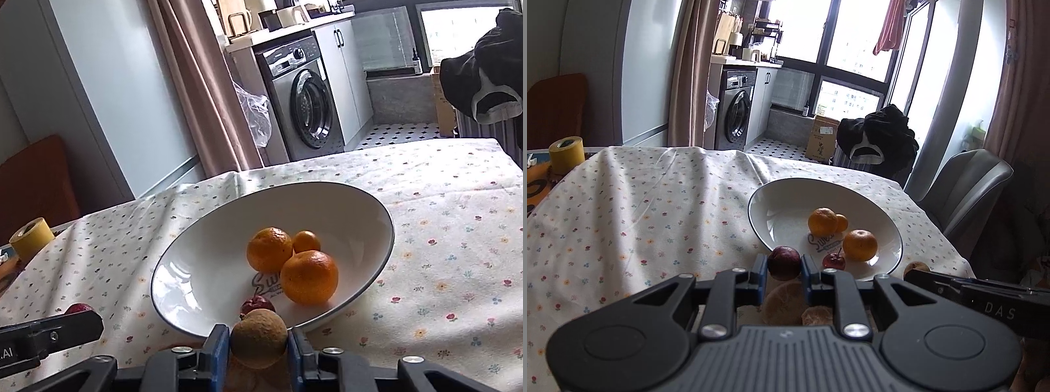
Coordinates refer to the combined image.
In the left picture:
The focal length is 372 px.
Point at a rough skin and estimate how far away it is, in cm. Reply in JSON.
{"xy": [259, 337], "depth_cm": 13.0}
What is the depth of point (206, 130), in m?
1.264
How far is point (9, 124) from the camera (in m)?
1.144
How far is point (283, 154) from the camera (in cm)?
172.2
